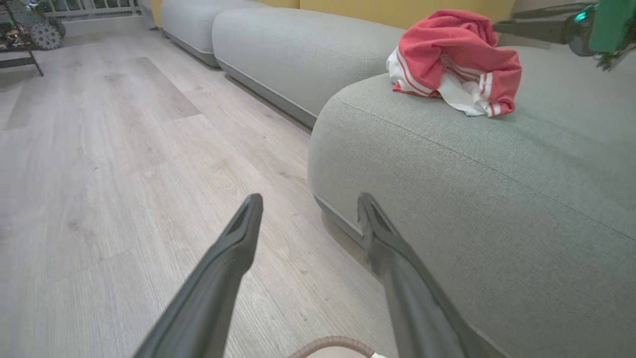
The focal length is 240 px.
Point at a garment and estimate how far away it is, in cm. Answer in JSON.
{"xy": [449, 63], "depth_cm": 36.6}
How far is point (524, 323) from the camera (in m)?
0.291
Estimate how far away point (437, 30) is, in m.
0.348
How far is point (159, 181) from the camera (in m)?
0.730
